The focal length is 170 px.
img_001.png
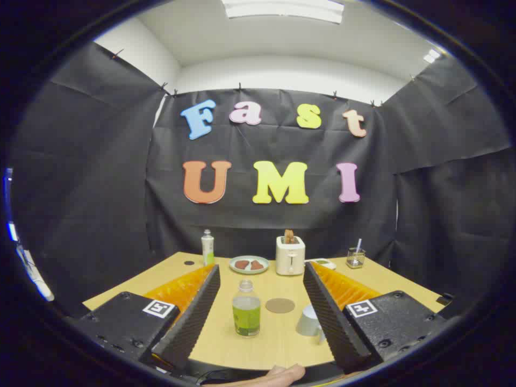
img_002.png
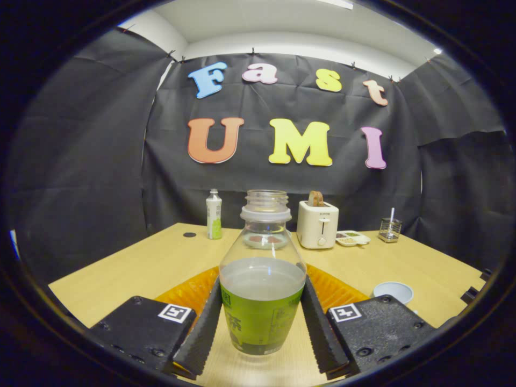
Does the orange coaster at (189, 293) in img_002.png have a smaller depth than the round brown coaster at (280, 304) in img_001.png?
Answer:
yes
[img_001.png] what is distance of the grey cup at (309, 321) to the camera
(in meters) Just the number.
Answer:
0.256
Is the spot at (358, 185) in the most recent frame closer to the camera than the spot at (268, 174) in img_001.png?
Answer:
yes
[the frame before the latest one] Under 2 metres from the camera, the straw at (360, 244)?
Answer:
yes
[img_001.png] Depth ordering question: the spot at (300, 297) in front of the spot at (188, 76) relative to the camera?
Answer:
yes
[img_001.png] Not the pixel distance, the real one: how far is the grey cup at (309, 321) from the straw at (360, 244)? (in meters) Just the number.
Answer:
0.728
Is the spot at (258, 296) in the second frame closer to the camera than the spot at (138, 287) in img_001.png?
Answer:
yes
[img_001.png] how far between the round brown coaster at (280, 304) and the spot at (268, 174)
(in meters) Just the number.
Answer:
0.849
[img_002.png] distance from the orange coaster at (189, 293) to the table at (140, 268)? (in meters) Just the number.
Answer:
0.359
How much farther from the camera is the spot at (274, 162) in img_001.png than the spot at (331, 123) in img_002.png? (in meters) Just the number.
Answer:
0.228
